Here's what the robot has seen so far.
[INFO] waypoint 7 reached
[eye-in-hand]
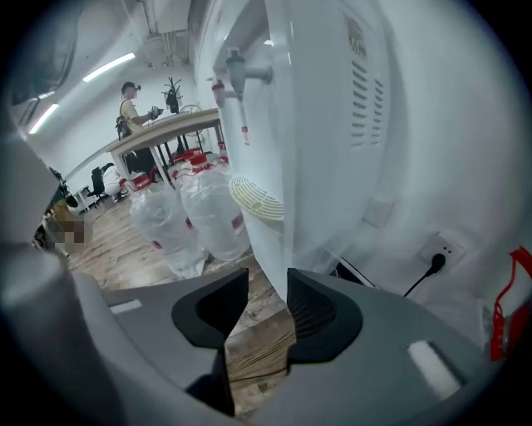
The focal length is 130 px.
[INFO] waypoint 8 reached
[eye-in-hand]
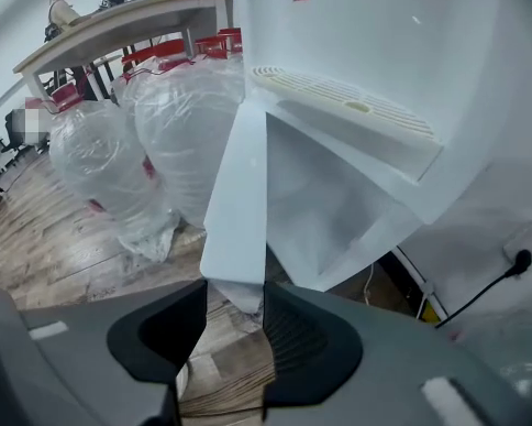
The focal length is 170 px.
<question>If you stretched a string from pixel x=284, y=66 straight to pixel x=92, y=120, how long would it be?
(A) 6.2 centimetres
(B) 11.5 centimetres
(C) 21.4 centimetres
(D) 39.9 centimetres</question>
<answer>D</answer>
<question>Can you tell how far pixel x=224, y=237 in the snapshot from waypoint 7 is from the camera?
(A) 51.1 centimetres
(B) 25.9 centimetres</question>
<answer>A</answer>
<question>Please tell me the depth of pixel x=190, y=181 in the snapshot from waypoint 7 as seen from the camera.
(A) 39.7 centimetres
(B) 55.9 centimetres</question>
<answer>A</answer>
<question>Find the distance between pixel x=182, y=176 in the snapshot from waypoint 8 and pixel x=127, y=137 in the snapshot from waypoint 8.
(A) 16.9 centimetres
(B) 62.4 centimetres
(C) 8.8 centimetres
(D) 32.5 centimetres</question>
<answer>A</answer>
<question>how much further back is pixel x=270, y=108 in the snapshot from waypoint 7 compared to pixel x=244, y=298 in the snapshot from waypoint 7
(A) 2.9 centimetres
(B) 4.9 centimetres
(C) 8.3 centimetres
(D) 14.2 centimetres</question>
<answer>B</answer>
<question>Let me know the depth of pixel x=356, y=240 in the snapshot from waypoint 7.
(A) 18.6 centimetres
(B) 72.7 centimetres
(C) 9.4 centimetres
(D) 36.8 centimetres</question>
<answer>D</answer>
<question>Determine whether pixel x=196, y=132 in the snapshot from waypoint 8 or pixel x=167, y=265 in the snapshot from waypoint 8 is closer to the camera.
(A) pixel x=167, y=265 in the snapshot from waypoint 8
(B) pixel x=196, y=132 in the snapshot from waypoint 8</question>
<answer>B</answer>
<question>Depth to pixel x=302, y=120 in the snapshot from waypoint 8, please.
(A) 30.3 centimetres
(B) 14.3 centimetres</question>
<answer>B</answer>
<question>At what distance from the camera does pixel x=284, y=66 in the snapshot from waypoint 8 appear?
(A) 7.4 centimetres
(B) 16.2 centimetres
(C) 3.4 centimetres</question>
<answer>B</answer>
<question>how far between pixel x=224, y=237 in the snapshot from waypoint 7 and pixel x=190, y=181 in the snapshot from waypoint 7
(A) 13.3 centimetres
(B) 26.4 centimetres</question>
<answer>B</answer>
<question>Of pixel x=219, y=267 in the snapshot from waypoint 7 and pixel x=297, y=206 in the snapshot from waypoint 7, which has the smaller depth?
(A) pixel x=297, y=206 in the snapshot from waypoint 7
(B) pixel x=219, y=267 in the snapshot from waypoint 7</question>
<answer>A</answer>
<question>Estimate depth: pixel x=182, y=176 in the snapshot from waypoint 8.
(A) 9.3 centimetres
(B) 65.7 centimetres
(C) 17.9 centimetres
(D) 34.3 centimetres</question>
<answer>D</answer>
